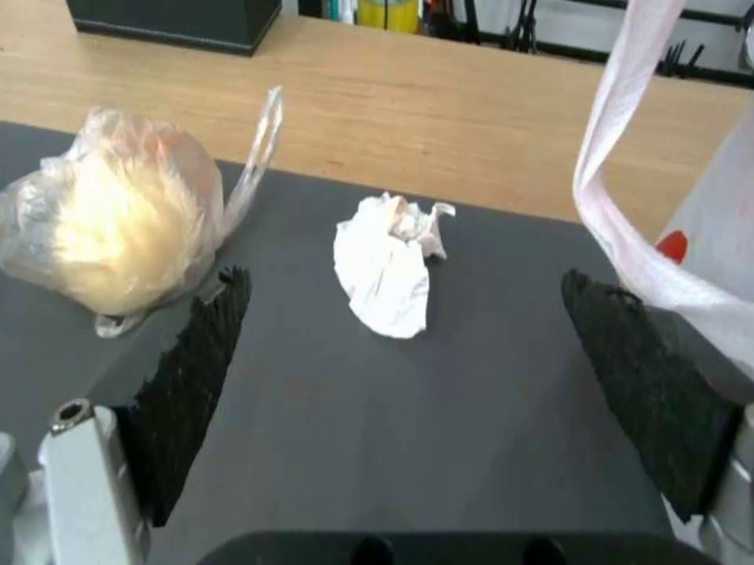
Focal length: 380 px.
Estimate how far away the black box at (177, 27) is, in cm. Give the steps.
Real span ≈ 21.7 cm
Endpoints: (76, 27), (269, 27)
Apparent span = 269 - 76 = 193 px
Distance from the camera = focal length × real span / apparent span = 380 × 21.7 / 193 = 42.7 cm
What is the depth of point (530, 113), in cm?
41.1
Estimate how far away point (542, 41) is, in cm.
268.3
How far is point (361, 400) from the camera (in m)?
0.208
